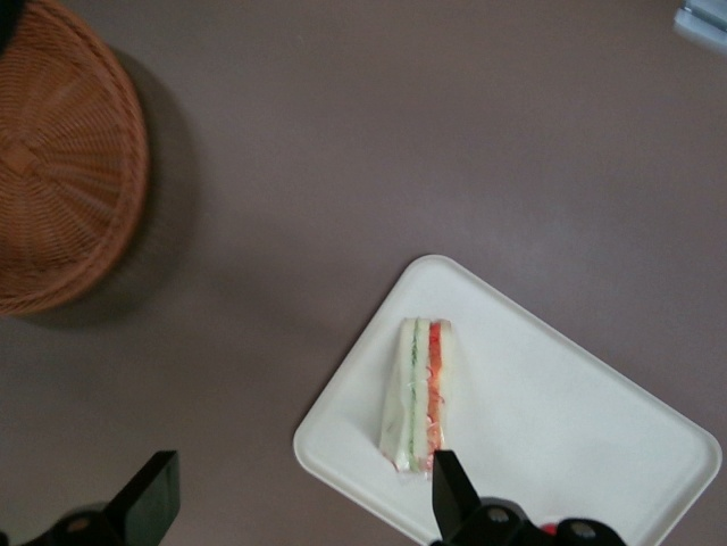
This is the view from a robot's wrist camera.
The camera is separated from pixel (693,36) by 41.2 cm.
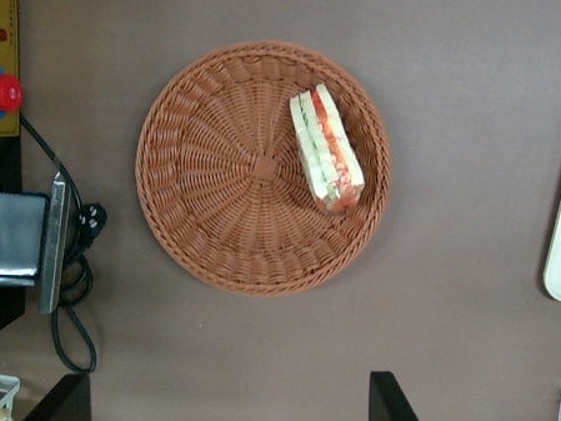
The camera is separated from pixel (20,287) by 62.7 cm.
